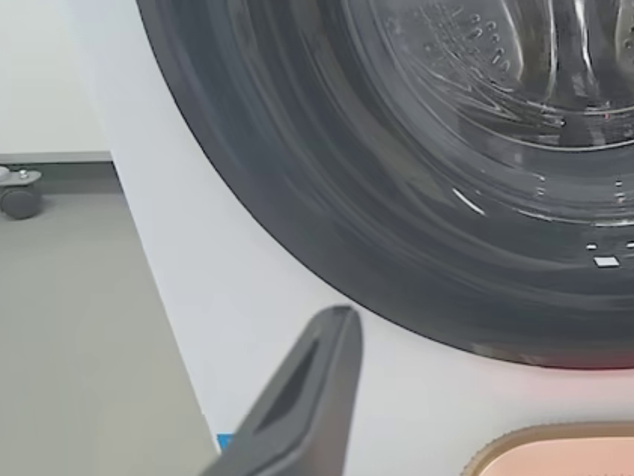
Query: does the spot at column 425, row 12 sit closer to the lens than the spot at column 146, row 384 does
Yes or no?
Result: Yes.
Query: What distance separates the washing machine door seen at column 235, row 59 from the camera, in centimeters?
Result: The camera is 38.2 cm from the washing machine door seen at column 235, row 59.
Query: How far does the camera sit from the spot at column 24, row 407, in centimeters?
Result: I'd say 82.8 cm.
